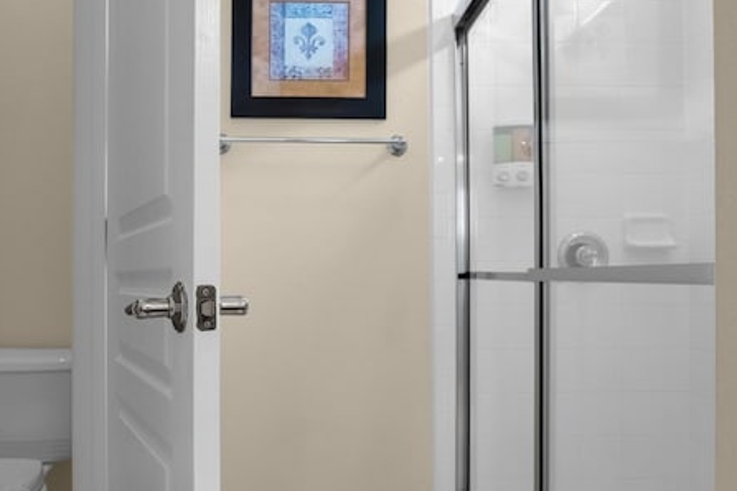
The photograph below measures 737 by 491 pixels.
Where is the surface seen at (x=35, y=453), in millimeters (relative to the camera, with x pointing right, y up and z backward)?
(-960, -601, -1842)

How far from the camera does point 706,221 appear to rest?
112cm

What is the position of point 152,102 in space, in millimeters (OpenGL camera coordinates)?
(-323, 213, -994)

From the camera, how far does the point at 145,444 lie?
1020mm

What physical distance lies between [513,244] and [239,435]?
104cm

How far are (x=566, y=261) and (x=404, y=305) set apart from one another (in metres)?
0.78

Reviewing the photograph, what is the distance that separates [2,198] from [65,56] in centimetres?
49

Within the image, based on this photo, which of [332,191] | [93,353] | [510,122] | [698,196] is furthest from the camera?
[332,191]

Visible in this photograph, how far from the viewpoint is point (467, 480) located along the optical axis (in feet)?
6.95

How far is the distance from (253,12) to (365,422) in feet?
4.43

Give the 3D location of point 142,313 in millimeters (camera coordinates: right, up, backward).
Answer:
(-280, -84, -812)

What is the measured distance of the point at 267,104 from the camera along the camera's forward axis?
2.14 m

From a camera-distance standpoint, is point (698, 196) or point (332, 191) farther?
point (332, 191)

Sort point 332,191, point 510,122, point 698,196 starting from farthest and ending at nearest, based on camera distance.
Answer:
point 332,191 > point 510,122 > point 698,196

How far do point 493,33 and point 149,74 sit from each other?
1.18m

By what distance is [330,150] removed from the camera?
2.16 meters

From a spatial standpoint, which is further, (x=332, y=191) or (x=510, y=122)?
(x=332, y=191)

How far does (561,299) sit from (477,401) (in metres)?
0.68

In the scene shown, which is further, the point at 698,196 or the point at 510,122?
the point at 510,122

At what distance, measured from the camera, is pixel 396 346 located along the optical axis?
216 cm

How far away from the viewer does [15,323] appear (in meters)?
2.01

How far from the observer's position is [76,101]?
1.50 m

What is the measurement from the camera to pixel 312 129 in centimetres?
216
